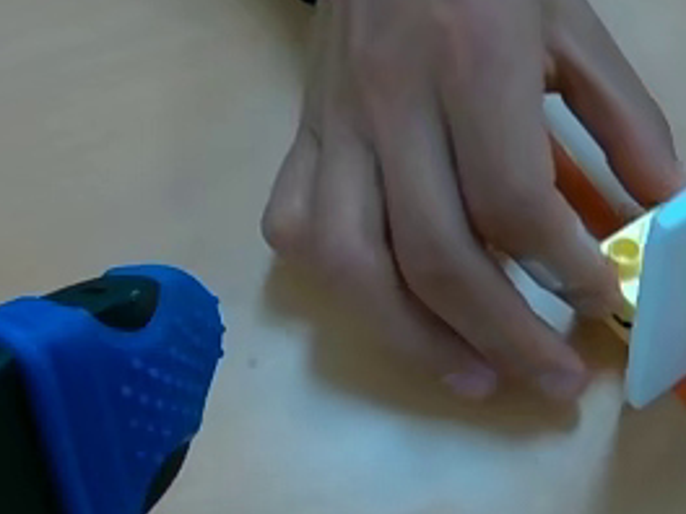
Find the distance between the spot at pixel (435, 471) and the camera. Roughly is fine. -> I'd estimate 0.25 meters.
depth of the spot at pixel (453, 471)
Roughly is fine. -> The depth is 0.25 meters.
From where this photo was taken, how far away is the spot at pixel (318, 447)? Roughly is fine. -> 0.25 meters or so.
